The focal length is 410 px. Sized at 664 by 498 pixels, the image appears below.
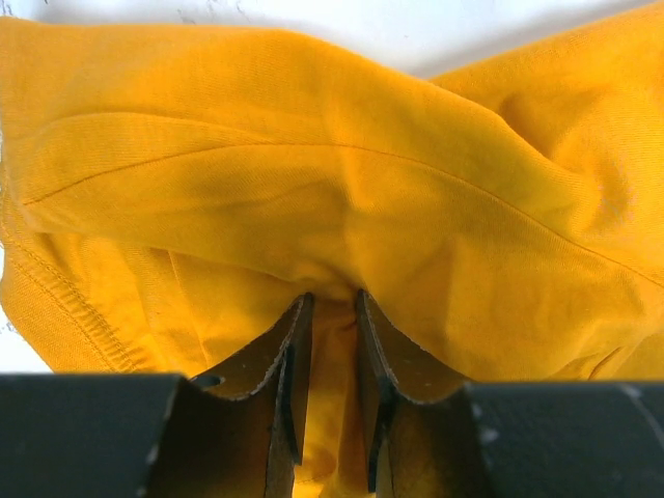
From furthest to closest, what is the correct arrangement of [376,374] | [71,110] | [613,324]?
[613,324] > [71,110] > [376,374]

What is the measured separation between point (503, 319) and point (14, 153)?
15.8 cm

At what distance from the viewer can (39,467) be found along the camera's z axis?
0.097ft

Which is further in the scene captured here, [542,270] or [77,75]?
[542,270]

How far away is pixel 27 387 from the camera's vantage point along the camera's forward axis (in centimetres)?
3.3

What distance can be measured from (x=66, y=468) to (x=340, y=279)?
0.372ft

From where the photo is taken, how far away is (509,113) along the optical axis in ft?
0.40

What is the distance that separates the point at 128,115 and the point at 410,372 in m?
0.09

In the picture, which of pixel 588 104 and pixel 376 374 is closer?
pixel 376 374

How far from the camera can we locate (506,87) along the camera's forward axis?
118 mm

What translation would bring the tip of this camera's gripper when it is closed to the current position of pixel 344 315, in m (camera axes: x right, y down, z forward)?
(0.004, 0.005, -0.001)

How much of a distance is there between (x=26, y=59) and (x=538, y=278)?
0.17 m

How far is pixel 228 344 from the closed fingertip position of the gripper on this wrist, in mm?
42

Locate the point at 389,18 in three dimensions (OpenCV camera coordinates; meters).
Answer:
(0.015, -0.068, 0.118)

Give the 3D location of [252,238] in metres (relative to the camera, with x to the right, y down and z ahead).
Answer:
(-0.027, -0.004, 0.129)

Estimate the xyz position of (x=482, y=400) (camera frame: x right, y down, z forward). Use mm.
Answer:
(12, 12, 32)

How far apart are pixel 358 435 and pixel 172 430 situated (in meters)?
0.13

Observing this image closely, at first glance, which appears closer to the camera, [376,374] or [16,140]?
[376,374]

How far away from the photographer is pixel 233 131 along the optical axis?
0.11 meters

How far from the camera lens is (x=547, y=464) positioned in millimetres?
29

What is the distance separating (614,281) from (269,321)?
11.7 cm

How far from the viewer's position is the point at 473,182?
12.4 centimetres

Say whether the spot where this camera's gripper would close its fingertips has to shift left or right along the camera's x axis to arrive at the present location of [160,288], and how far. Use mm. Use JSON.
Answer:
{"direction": "left", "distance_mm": 61}

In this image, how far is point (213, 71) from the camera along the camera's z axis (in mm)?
107

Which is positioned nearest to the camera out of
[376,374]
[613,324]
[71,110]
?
[376,374]

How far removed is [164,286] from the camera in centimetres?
14.2

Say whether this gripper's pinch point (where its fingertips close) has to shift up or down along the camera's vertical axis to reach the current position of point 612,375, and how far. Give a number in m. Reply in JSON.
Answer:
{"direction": "down", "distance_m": 0.029}
